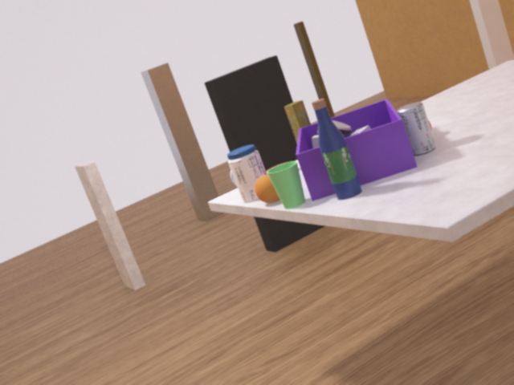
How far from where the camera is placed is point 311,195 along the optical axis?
1800 millimetres

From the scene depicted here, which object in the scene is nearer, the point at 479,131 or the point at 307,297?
the point at 479,131

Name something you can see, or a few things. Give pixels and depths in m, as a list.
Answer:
- bottle (336,155): 1.689 m
- jar (246,171): 1.995 m

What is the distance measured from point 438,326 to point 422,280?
403mm

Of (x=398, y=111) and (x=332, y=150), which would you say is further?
(x=398, y=111)

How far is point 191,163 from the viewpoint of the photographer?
478.5 centimetres

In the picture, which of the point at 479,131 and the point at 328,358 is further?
the point at 328,358

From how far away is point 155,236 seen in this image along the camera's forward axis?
496.3 centimetres

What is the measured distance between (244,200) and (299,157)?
0.305 metres

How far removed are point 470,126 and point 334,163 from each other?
1.601 ft

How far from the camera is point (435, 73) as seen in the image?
619.7 cm

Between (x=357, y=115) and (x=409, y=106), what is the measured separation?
0.274m

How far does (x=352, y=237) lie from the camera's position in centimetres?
350.2

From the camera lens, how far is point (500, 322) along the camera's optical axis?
224.6cm

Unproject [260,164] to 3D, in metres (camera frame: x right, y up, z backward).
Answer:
(0.010, 0.076, -2.015)

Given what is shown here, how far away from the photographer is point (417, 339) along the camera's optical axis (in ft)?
7.624

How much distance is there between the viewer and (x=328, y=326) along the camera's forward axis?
2649 mm

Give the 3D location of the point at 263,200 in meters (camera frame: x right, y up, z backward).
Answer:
(0.015, -0.021, -1.915)
